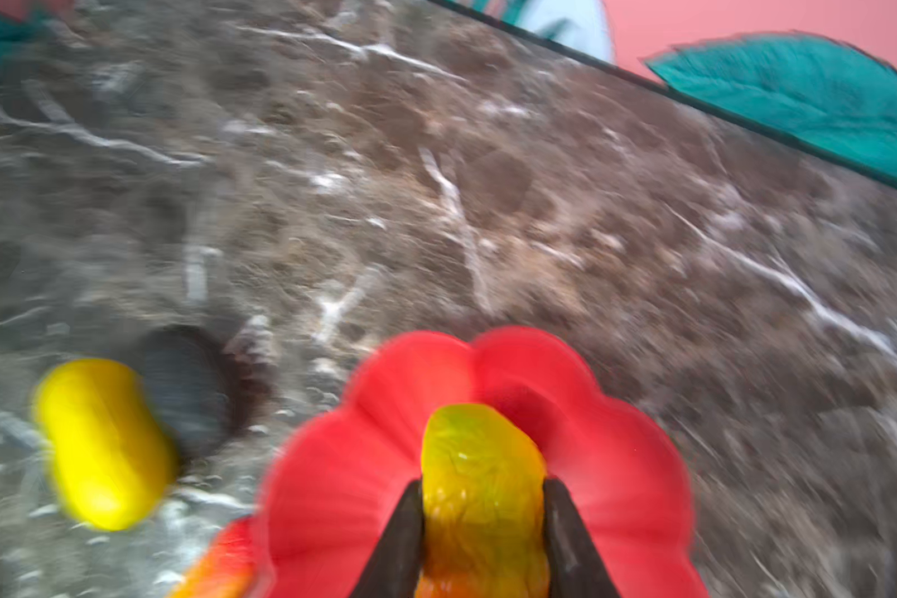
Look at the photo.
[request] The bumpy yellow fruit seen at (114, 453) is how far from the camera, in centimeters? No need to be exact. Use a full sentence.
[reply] The bumpy yellow fruit seen at (114, 453) appears at a camera distance of 23 centimeters.
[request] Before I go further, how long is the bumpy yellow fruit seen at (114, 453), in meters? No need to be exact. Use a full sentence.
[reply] In real life, the bumpy yellow fruit seen at (114, 453) is about 0.11 meters long.
